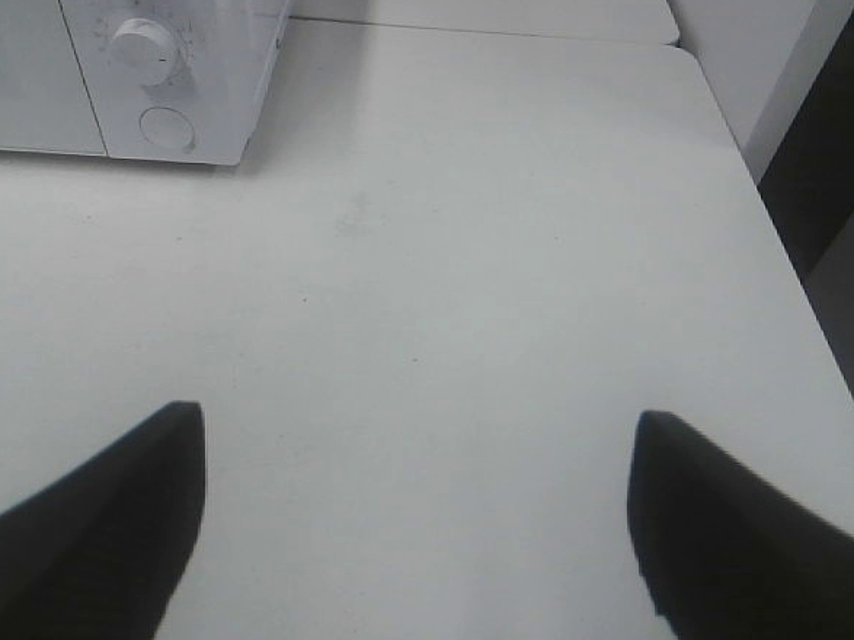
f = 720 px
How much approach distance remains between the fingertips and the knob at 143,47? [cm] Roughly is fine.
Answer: 36 cm
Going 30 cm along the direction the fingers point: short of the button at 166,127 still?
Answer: yes
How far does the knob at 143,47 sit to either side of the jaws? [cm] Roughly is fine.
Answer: left by 16 cm
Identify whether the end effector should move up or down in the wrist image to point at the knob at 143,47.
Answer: up
